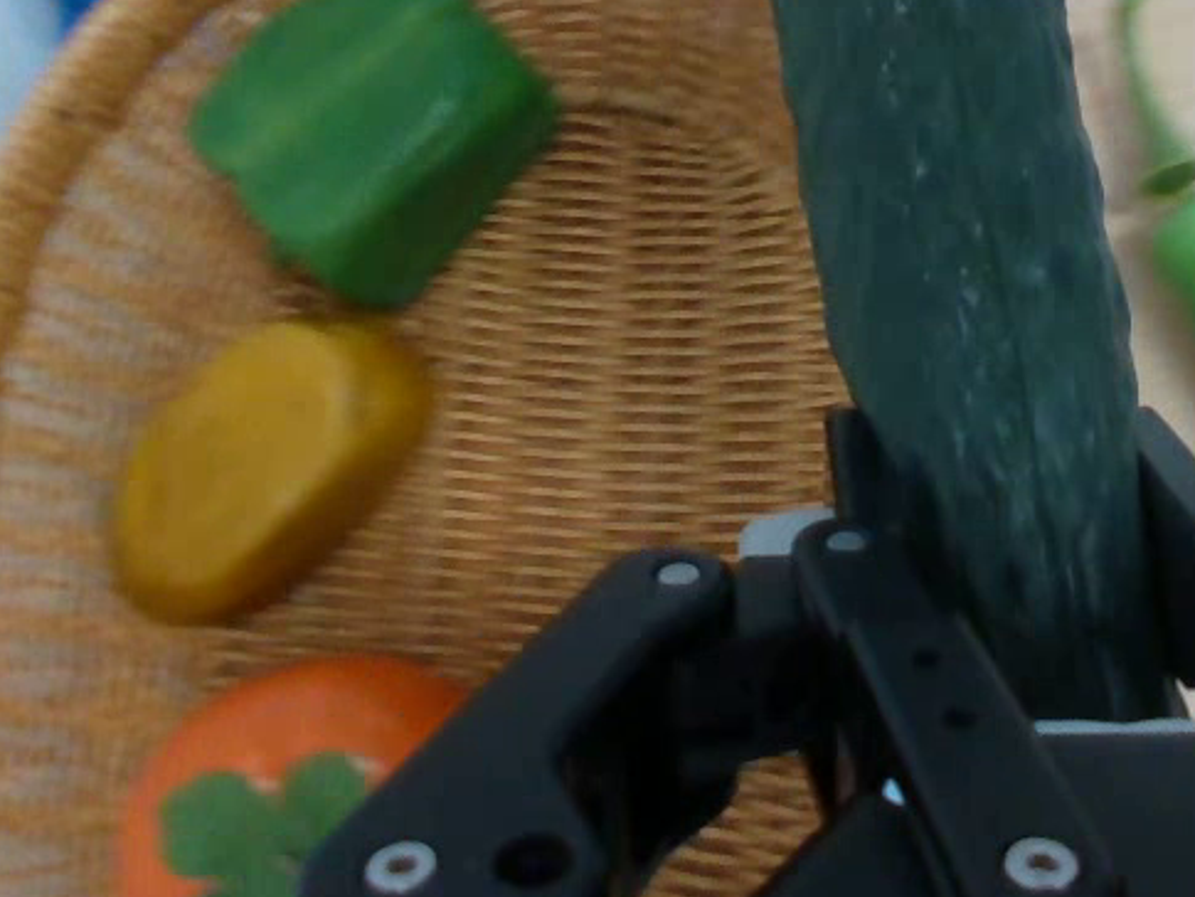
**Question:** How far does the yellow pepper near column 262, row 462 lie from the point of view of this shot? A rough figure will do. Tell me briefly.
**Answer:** From the lens, the yellow pepper near column 262, row 462 is about 35 cm away.

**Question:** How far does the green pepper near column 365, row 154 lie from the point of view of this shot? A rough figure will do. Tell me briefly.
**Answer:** From the lens, the green pepper near column 365, row 154 is about 35 cm away.

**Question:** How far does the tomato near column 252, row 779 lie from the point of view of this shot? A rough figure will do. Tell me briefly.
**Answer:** From the lens, the tomato near column 252, row 779 is about 32 cm away.

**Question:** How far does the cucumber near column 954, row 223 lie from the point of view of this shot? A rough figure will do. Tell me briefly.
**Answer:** From the lens, the cucumber near column 954, row 223 is about 16 cm away.

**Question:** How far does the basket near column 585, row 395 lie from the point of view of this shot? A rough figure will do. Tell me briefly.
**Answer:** From the lens, the basket near column 585, row 395 is about 38 cm away.

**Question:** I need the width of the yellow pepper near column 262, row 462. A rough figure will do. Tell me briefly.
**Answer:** The yellow pepper near column 262, row 462 has a width of 6 cm.

